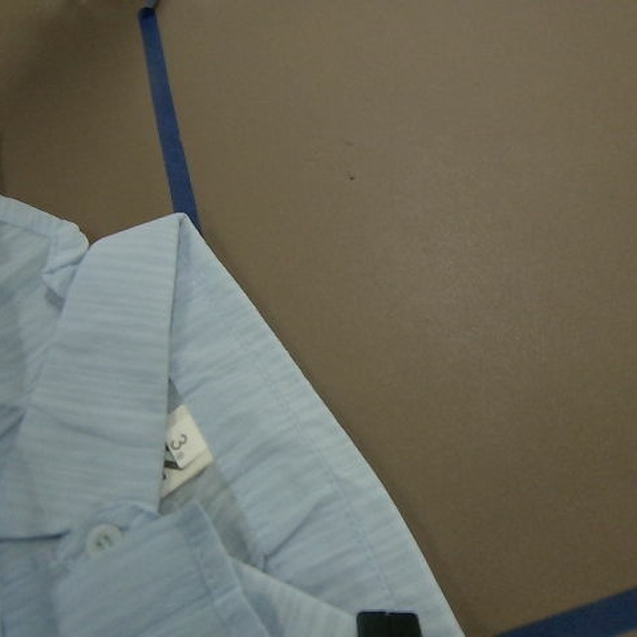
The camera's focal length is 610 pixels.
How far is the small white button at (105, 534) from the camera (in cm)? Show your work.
Real size ≈ 1.1 cm
Edges: (86, 546), (118, 528)
Size in the image = √((118 − 86)² + (546 − 528)²) = 37 px
Distance = focal length × real size / size in the image = 610 × 1.1 / 37 = 18.1 cm
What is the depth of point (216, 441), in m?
0.209
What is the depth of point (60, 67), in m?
0.332
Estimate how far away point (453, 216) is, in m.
0.253
